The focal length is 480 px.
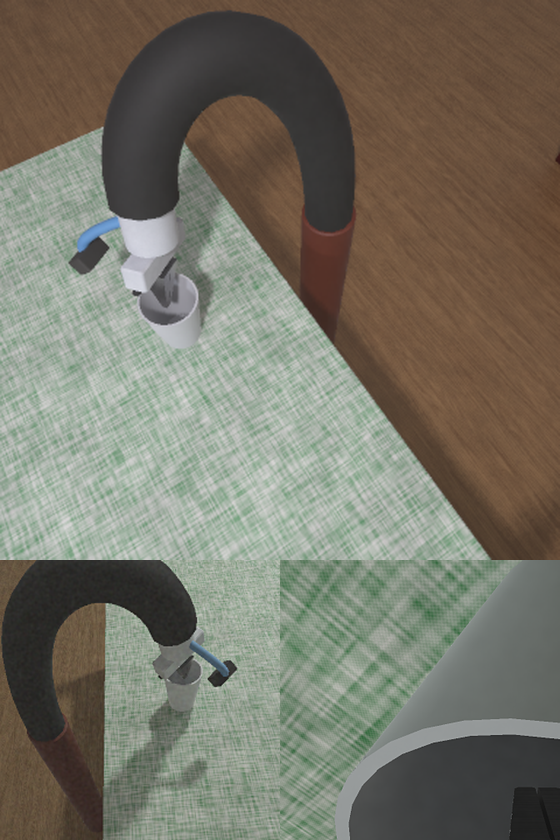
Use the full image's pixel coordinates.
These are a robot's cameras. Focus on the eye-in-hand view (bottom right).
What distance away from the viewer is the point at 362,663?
20.9cm

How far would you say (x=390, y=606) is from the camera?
18.7 centimetres

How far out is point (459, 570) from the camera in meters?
0.17

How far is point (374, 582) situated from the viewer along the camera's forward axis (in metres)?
0.18

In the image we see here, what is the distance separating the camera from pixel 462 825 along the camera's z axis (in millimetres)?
135

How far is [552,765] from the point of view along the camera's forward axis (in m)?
0.15

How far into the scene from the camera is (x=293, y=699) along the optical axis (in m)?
0.24

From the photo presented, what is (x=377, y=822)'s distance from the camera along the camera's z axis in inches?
4.33
